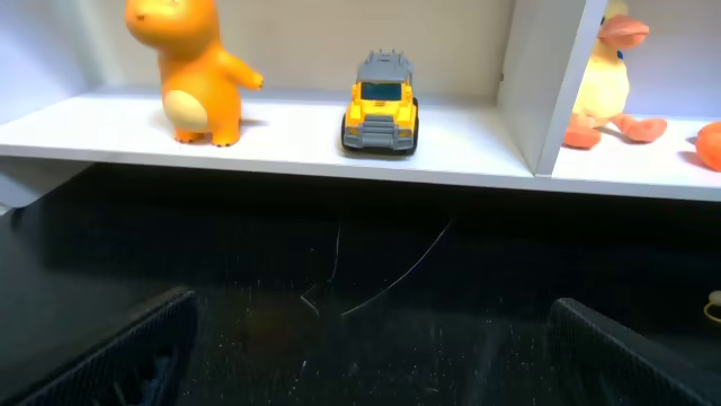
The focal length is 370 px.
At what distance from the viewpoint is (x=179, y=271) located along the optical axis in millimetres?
326

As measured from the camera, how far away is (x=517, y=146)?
0.33 m

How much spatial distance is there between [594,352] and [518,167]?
240 millimetres

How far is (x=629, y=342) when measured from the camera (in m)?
0.07

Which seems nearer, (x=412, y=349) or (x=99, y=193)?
(x=412, y=349)

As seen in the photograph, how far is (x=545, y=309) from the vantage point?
0.28 metres

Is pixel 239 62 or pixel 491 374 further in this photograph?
pixel 239 62

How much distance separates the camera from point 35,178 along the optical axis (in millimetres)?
424

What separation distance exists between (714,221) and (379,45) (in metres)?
0.40

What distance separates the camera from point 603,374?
2.96 inches

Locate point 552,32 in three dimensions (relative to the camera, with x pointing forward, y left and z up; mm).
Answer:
(273, -151, 129)

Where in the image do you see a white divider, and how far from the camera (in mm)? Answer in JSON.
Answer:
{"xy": [546, 84], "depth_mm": 275}

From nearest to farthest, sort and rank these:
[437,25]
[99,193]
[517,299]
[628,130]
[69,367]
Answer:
1. [69,367]
2. [517,299]
3. [628,130]
4. [437,25]
5. [99,193]

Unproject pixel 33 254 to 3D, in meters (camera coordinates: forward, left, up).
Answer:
(0.349, 0.308, -0.049)

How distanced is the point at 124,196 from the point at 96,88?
0.18 metres

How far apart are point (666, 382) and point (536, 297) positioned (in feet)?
0.85

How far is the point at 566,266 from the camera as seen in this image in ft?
1.06

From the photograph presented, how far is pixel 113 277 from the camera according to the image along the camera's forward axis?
32.1 cm
